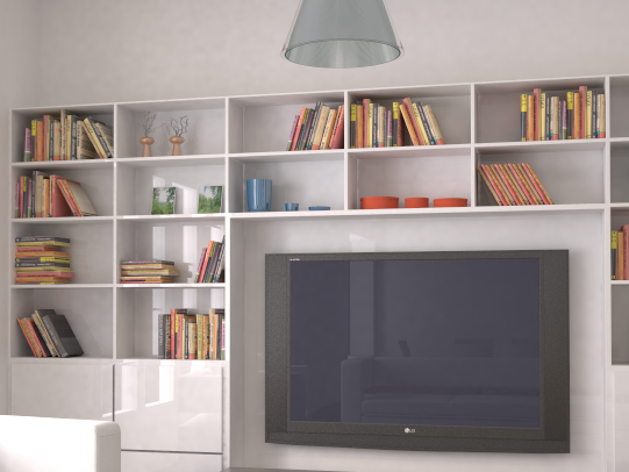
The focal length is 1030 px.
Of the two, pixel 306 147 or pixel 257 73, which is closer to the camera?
pixel 306 147

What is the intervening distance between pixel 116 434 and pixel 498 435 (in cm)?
223

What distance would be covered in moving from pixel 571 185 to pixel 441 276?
0.84 meters

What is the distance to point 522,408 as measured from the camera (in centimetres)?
547

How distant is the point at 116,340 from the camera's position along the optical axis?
5801 mm

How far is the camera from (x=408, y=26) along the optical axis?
5922 mm

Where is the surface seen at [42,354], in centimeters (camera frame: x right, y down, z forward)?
(-159, 69, 594)

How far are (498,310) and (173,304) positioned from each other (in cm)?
187

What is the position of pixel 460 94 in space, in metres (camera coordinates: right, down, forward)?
(0.80, -0.77, 5.71)

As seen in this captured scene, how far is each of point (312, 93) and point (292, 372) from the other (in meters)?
1.55

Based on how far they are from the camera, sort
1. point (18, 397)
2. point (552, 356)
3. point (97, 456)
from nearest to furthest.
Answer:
point (97, 456)
point (552, 356)
point (18, 397)

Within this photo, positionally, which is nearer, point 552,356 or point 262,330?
point 552,356

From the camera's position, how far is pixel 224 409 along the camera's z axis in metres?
5.62

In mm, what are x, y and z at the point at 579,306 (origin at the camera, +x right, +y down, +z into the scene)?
(1406, 376, 5526)

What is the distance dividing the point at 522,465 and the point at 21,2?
396cm

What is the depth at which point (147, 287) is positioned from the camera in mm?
5948

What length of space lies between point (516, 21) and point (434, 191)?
1036mm

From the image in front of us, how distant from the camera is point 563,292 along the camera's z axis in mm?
5467

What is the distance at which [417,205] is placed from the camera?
556cm

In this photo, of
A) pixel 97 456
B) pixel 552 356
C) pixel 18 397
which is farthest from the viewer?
pixel 18 397

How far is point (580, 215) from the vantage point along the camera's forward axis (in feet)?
18.2

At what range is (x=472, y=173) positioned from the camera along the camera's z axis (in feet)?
17.8
